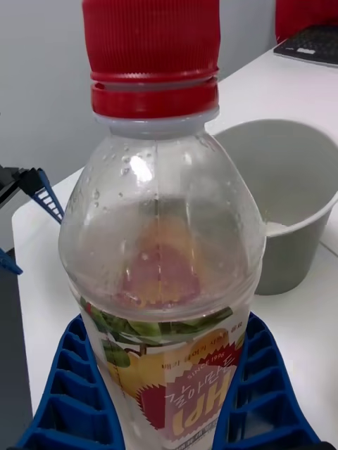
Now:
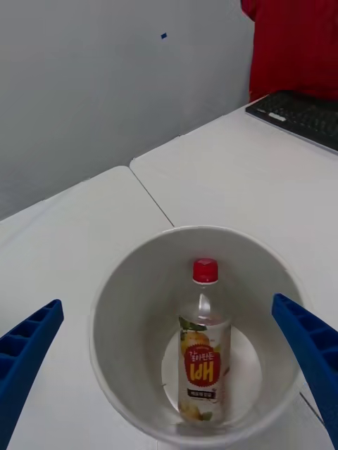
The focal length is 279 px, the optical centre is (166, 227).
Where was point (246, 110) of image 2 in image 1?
[274, 51]
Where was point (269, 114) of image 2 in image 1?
[298, 50]
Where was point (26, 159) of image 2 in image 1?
[70, 134]
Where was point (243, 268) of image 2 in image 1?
[286, 152]
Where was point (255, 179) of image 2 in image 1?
[288, 109]
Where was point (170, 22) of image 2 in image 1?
out of view
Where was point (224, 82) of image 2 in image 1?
[248, 35]
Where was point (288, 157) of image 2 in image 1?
[319, 85]
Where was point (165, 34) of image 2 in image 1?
out of view
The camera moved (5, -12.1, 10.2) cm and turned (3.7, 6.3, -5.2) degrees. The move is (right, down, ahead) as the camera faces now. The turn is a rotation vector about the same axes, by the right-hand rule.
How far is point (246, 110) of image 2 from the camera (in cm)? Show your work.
Match in image 1: (274, 51)
Lens distortion: too large to triangulate
Depth by eye ≈ 88.9 cm
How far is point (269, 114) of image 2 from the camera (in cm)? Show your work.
Match in image 1: (298, 50)
Lens distortion: too large to triangulate
Depth by eye ≈ 84.1 cm
